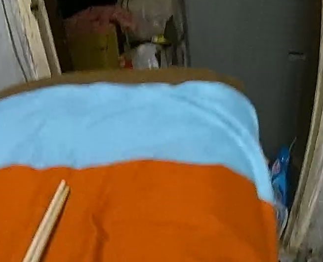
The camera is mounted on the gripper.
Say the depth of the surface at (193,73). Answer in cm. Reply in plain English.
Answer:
The distance from the camera to the surface at (193,73) is 41.2 cm.
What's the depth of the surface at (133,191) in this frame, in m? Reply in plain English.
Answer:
Seen from the camera, the surface at (133,191) lies at a depth of 0.231 m.
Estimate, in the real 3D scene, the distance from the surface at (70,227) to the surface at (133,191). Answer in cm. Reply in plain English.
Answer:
The distance from the surface at (70,227) to the surface at (133,191) is 5.6 cm.
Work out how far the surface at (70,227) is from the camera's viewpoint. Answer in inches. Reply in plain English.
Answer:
Along the camera's viewing axis, the surface at (70,227) is 7.9 in out.
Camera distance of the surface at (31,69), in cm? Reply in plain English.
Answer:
The surface at (31,69) lies at roughly 71.5 cm from the camera.
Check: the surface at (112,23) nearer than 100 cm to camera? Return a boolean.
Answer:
False
